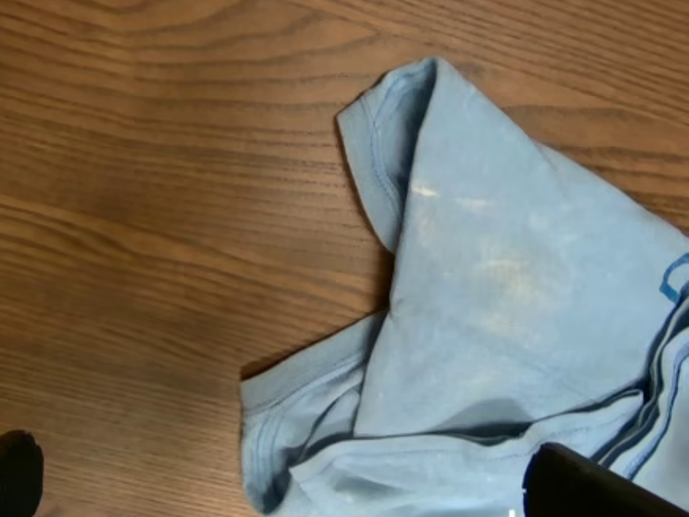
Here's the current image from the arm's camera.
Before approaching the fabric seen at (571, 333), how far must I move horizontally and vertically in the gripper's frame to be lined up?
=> 14.6 centimeters right, 6.7 centimeters down
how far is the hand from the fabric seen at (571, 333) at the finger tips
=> 22.2 centimeters
